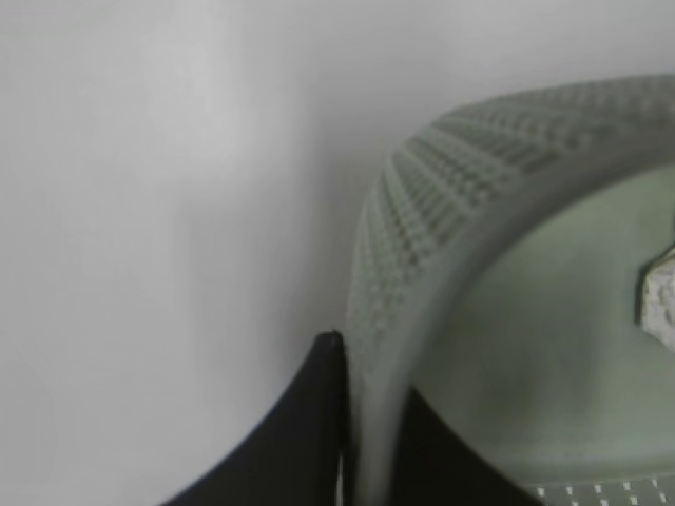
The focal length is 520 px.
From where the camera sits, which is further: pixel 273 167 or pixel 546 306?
pixel 273 167

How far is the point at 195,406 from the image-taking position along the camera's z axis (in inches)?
9.60

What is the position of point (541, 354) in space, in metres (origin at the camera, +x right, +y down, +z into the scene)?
(0.071, 0.041, 0.185)

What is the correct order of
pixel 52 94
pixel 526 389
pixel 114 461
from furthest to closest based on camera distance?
1. pixel 114 461
2. pixel 52 94
3. pixel 526 389

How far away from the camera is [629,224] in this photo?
0.179 meters

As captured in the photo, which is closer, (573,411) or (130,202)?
(573,411)

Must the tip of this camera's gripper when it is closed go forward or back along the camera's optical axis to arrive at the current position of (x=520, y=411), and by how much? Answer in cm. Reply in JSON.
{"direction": "forward", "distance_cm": 6.2}

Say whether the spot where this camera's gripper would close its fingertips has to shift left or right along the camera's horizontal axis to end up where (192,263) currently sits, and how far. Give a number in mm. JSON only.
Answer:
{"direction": "left", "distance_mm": 66}

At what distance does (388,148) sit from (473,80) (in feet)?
0.139

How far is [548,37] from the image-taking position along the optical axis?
0.204 metres

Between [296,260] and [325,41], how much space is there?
0.297 feet

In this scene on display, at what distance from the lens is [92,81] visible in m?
0.203

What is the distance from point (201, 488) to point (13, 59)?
20.1 centimetres

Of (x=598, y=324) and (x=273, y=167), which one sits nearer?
(x=598, y=324)

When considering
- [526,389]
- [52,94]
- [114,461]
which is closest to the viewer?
[526,389]

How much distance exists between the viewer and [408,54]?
0.204 m

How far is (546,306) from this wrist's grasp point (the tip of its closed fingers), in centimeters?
9.5

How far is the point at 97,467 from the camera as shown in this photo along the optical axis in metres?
0.251

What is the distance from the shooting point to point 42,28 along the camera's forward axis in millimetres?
198

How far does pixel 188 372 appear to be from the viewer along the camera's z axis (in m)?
0.239

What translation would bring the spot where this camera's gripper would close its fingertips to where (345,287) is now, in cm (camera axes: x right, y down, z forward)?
(0.0, -1.1, 10.9)

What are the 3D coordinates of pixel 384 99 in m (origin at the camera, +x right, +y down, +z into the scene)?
(0.018, -0.056, 0.208)

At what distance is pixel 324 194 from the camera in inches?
8.59

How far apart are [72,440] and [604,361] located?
0.770 ft

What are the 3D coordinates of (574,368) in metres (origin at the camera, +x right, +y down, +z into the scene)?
(0.083, 0.046, 0.185)

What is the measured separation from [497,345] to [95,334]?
0.172 meters

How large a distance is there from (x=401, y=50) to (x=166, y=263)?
0.433 ft
